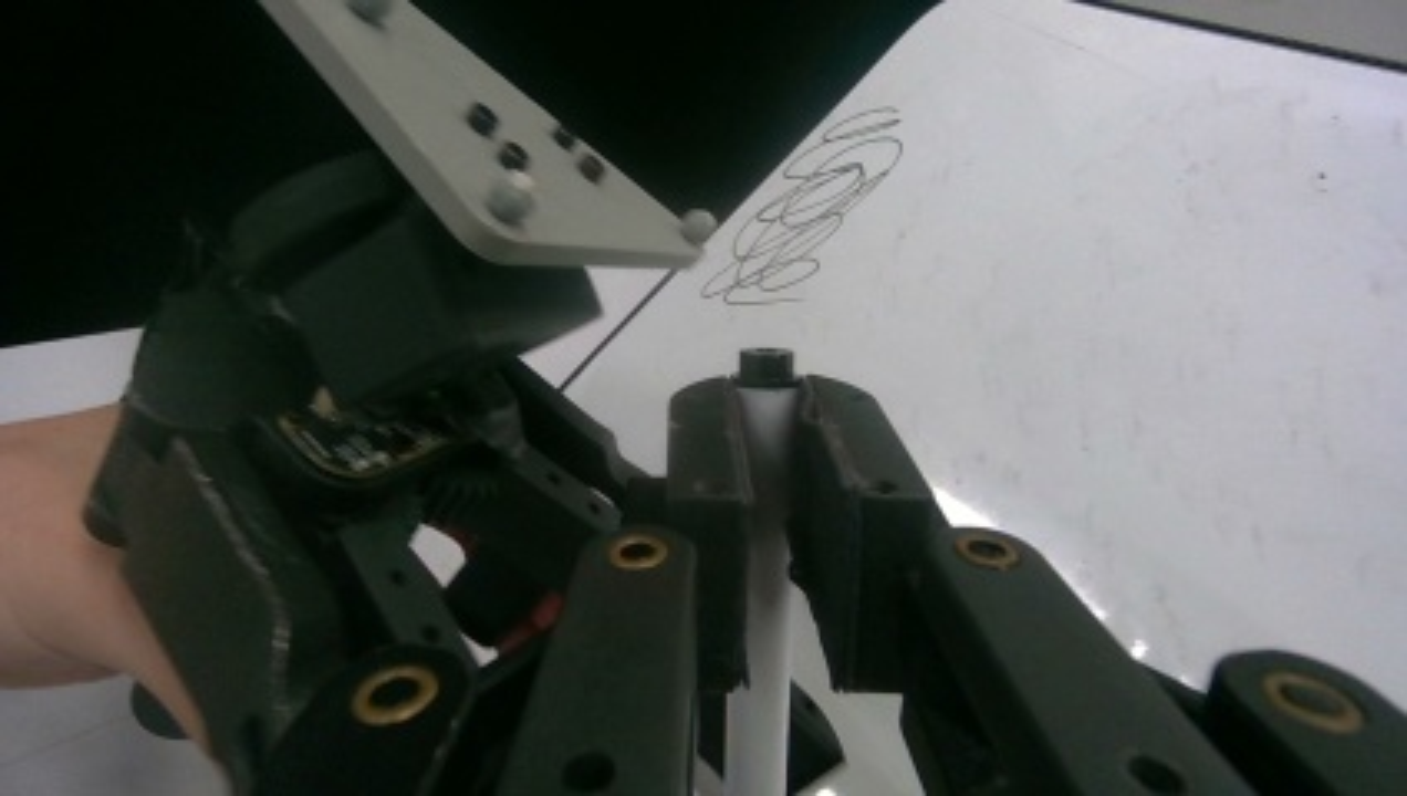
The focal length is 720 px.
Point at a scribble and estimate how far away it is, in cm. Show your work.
Location: (814, 207)
Opposite edges: (737, 304), (884, 107)
Span in the image = sqrt((884 - 737)**2 + (304 - 107)**2) = 246 px
Physical span ~ 11.1 cm
Depth = focal length * physical span / span in the image = 720 * 11.1 / 246 = 32.5 cm
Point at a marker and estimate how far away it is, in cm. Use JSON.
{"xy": [758, 369], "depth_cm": 11.3}
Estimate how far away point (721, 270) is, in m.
0.318
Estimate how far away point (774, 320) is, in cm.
29.2
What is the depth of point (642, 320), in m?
0.326
